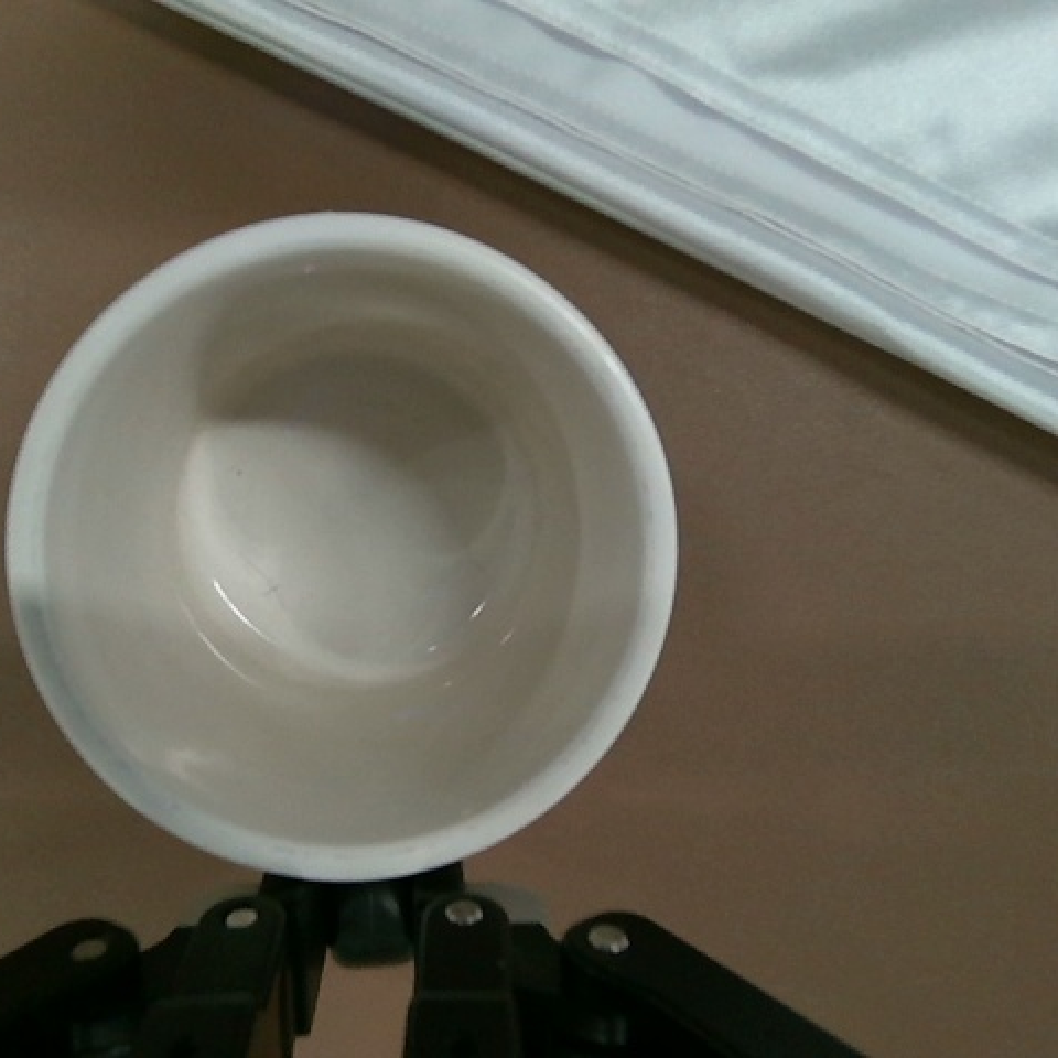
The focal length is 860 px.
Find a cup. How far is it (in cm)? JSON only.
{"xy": [344, 508], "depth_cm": 20.1}
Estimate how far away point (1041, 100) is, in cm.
20.9
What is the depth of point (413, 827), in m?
0.135
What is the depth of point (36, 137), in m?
0.222
